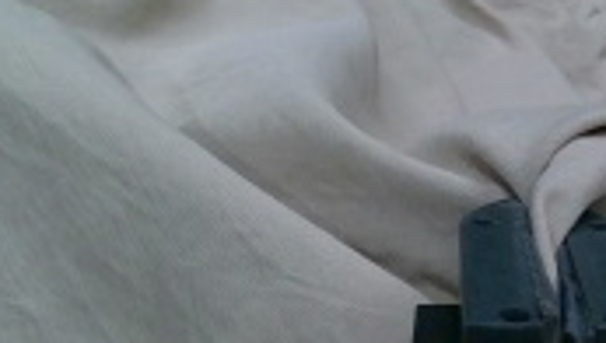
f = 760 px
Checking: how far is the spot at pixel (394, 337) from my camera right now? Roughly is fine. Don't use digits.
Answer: Ten centimetres.
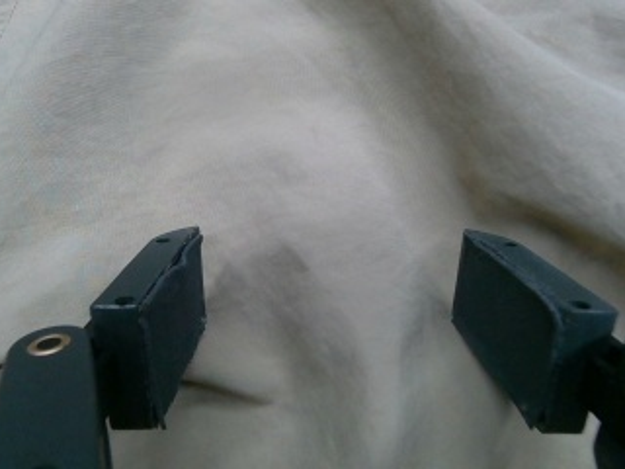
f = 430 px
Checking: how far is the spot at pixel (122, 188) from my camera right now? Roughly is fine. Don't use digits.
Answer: Eleven centimetres.
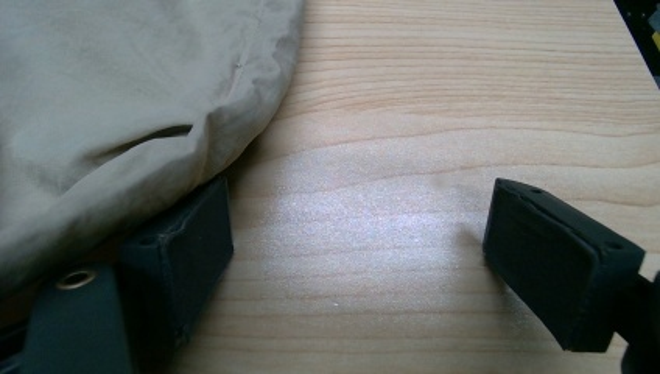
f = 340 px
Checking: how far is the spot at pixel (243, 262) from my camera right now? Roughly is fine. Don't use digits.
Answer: Ten centimetres.
